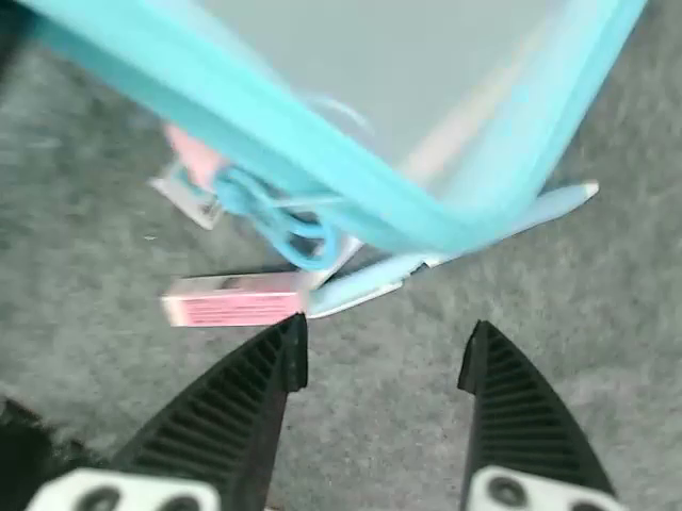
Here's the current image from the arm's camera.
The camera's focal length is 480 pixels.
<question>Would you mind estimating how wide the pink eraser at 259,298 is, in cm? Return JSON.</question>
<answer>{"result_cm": 2.2}</answer>
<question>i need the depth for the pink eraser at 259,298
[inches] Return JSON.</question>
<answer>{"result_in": 8.1}</answer>
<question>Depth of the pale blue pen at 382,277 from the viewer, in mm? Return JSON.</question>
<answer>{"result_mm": 207}</answer>
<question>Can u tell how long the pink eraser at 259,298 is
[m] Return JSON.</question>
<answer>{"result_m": 0.067}</answer>
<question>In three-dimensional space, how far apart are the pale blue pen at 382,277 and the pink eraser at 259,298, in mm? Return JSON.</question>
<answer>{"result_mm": 53}</answer>
